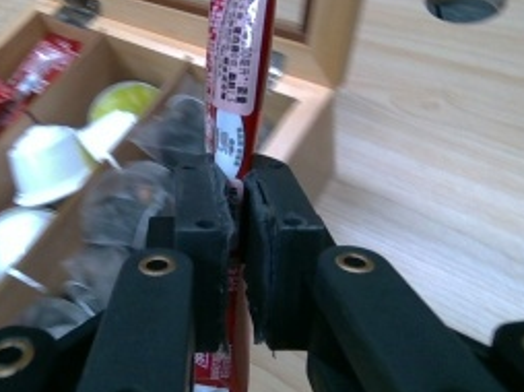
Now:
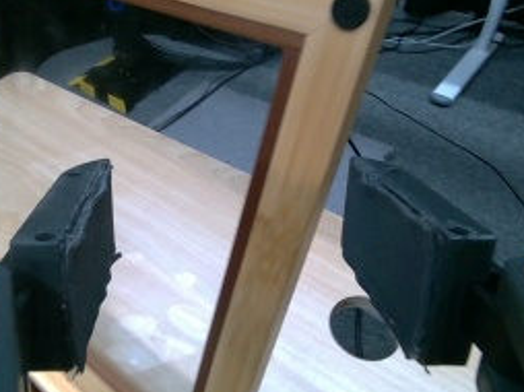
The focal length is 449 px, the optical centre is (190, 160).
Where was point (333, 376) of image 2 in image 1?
[435, 42]
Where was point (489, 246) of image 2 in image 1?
on the gripper
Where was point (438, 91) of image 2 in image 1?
out of view
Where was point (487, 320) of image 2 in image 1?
on the gripper
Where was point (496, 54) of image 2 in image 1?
out of view
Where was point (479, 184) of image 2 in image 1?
out of view
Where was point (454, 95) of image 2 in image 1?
out of view
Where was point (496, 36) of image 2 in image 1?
out of view
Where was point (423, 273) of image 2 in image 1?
on the gripper
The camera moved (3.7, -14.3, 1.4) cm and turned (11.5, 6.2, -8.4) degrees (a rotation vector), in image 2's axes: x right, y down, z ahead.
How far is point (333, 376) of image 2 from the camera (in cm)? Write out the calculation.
In image 1: (435, 42)
Lens distortion: small
Corrected for the turn = (435, 42) rotated by (-11.5, -6.2, 8.4) degrees = (377, 169)
Disparity in y = 169 - 376 = -207 px
Pixels from centre = 169 - 160 = 9 px
Depth = (focal length × move down - pixels from centre × move ahead) / disparity = (449 × (-14.3) - 9 × 1.4) / (-207) = (-6420.7 - 12.6) / (-207) = -6433.3 / (-207) = 31.1 cm
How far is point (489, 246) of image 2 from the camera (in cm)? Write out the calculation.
In image 1: it moves with the camera, so can't triangulate
Depth ≈ 6.8 cm
